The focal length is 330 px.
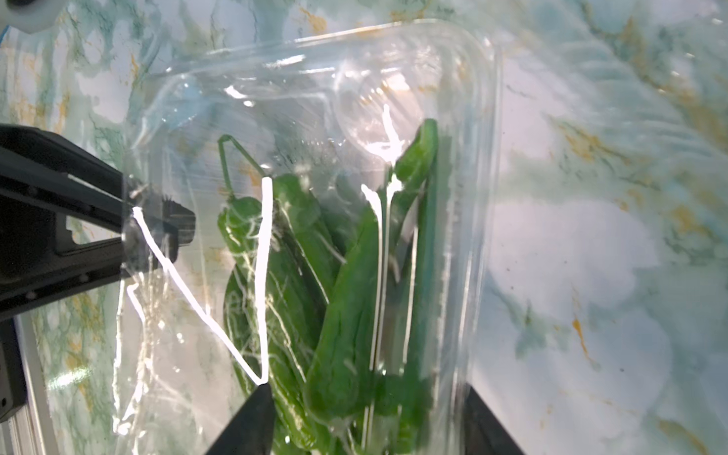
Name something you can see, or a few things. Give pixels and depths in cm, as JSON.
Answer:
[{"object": "container", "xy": [486, 153], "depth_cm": 13.0}]

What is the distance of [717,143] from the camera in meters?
0.105

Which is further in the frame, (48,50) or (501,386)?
(48,50)

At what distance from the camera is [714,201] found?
0.105 m

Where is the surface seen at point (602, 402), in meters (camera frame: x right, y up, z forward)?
(0.080, -0.054, 0.117)

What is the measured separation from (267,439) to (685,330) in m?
0.129

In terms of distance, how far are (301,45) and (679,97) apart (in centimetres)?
15.0

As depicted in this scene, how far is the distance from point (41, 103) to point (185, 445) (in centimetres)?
30.0

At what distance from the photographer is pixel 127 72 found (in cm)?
22.3

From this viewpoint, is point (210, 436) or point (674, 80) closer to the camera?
point (674, 80)

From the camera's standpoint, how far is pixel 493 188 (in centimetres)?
12.9

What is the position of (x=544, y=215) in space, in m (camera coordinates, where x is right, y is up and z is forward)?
(0.065, 0.004, 0.123)

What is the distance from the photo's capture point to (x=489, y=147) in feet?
0.425

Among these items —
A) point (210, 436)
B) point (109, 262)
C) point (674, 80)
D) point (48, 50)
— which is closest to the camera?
point (674, 80)

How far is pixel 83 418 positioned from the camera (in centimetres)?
25.9

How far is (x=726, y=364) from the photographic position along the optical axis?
0.105m

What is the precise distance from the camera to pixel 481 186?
0.426ft

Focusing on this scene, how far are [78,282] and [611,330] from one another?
0.202 m
